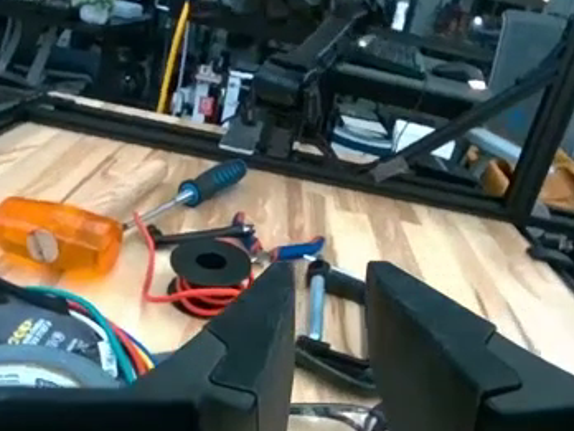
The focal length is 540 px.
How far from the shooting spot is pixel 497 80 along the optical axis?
1.554 metres

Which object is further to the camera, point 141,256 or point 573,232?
point 573,232

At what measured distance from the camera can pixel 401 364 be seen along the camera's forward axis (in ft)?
0.266

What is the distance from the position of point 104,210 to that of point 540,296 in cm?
48.2

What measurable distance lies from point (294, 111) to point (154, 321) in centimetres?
41.6

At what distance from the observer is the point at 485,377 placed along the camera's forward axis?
6.2cm

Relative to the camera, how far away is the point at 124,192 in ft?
1.989

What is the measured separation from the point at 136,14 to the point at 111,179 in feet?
6.000

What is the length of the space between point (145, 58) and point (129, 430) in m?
2.958

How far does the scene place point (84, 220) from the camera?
433mm

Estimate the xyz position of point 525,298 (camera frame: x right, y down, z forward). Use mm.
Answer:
(256, 89, 587)

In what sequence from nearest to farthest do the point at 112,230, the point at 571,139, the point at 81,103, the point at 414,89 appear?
the point at 112,230 → the point at 81,103 → the point at 414,89 → the point at 571,139

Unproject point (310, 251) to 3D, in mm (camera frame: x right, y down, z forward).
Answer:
(24, 37, 560)

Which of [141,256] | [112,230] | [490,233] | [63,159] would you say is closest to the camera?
[112,230]

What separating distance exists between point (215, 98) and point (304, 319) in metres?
3.125

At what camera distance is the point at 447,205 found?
0.790 m

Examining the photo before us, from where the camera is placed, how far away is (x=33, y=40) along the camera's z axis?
2.714 meters

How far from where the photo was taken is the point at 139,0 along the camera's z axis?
89.41 inches

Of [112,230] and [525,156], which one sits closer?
[112,230]

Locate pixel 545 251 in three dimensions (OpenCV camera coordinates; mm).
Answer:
(330, 46, 696)

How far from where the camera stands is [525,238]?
0.755 meters

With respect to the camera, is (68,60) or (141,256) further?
(68,60)

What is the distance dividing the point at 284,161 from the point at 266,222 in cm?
18.2
